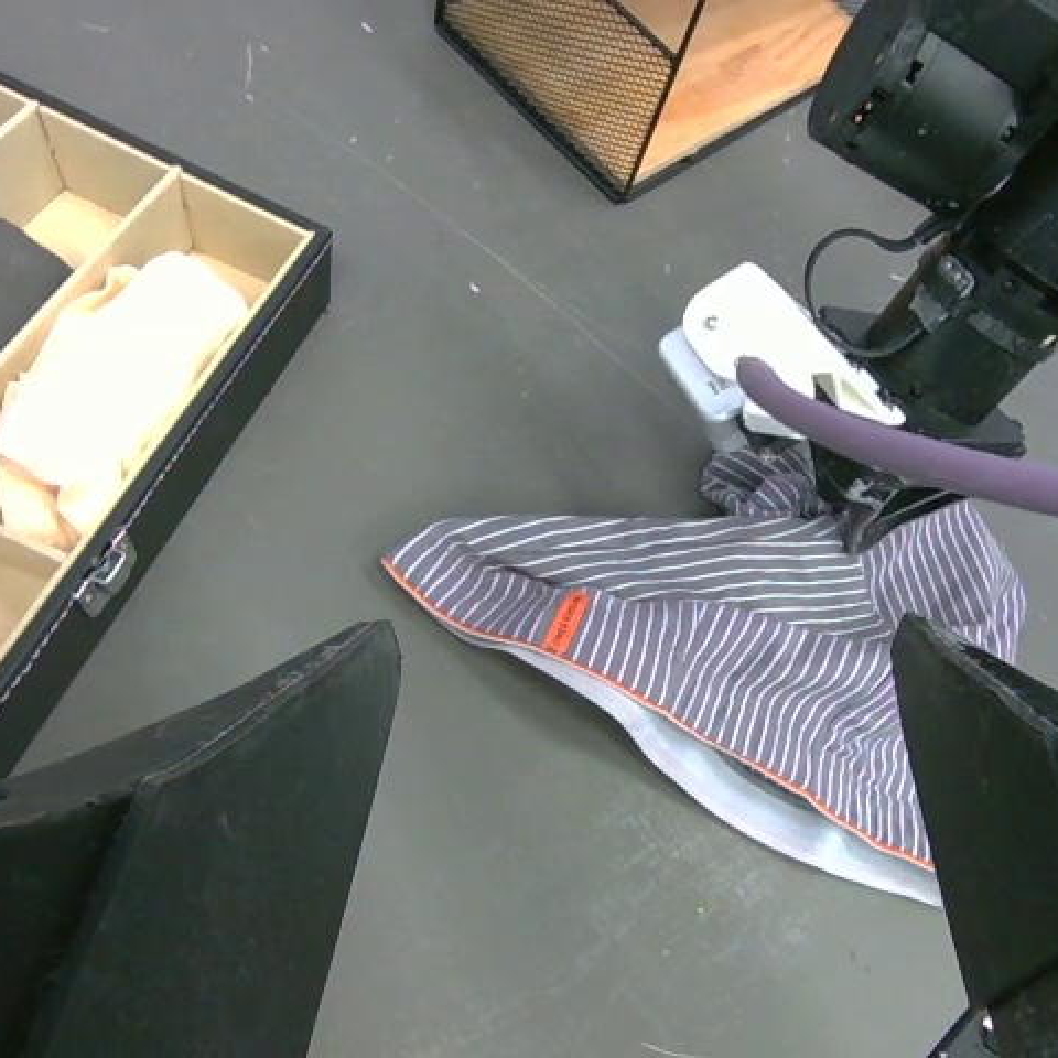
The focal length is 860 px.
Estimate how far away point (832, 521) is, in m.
0.405
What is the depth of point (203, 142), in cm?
41.9
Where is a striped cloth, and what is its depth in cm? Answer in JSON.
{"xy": [728, 638], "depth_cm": 35.9}
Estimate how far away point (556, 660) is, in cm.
33.3
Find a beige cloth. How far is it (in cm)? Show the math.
Position in the image: (126, 351)
Edge pixels: (4, 523), (194, 259)
Size in the image = sqrt((194 - 4)^2 + (523 - 259)^2) = 325 px
Physical size: about 11.7 cm
Depth = focal length * physical size / size in the image = 860 * 11.7 / 325 = 31.0 cm
